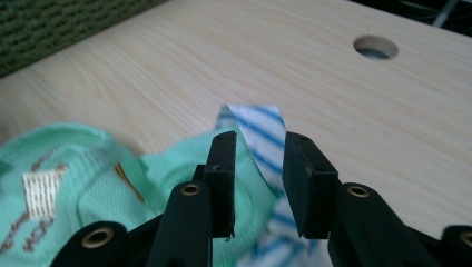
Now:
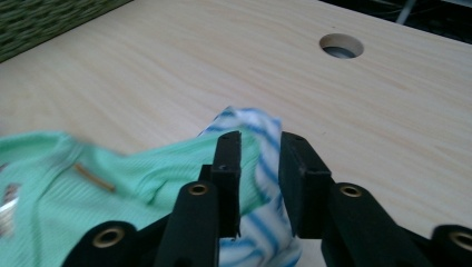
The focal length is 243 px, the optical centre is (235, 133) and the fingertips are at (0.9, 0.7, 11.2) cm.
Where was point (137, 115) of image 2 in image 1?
[179, 102]
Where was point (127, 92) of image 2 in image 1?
[169, 82]
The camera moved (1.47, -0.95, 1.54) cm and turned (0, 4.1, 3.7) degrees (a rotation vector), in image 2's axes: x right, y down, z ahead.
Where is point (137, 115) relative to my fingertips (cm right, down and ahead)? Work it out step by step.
Match in image 1: (179, 102)
Lens distortion: small
With the camera's turn undone = (179, 102) rotated by (0, -4.1, -3.7) degrees = (158, 106)
Shift in x = 158 − 137 = 21 px
Pixels from centre = 158 − 235 = -77 px
Depth = (focal length × move right − pixels from centre × move ahead) ÷ shift = (243 × 1.47 − (-77) × 1.54) ÷ 21 = (357.21 − (-118.58)) ÷ 21 = 475.79 ÷ 21 = 22.7 cm
Right of the camera = (x − centre x) × depth ÷ focal length = (137 − 235) × 22.7 ÷ 243 = -9.2 cm
Down from the camera = (y − centre y) × depth ÷ focal length = (115 − 133) × 22.7 ÷ 243 = -1.7 cm
Offset = (right, down, depth) − fingertips = (-9.2, -1.7, 22.7) − (0.9, 0.7, 11.2) = (-10.1, -2.4, 11.5) cm
Would the fingertips close on that exact spot? no
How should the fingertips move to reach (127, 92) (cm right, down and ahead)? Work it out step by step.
Match in image 1: (169, 82)
Lens distortion: small
With the camera's turn undone = (169, 82) rotated by (0, -4.1, -3.7) degrees = (147, 86)
Shift in x = 147 − 127 = 20 px
Pixels from centre = 147 − 235 = -88 px
Depth = (focal length × move right − pixels from centre × move ahead) ÷ shift = (243 × 1.47 − (-88) × 1.54) ÷ 20 = (357.21 − (-135.52)) ÷ 20 = 492.73 ÷ 20 = 24.6 cm
Right of the camera = (x − centre x) × depth ÷ focal length = (127 − 235) × 24.6 ÷ 243 = -10.9 cm
Down from the camera = (y − centre y) × depth ÷ focal length = (92 − 133) × 24.6 ÷ 243 = -4.2 cm
Offset = (right, down, depth) − fingertips = (-10.9, -4.2, 24.6) − (0.9, 0.7, 11.2) = (-11.8, -4.9, 13.4) cm
Would the fingertips close on that exact spot? no
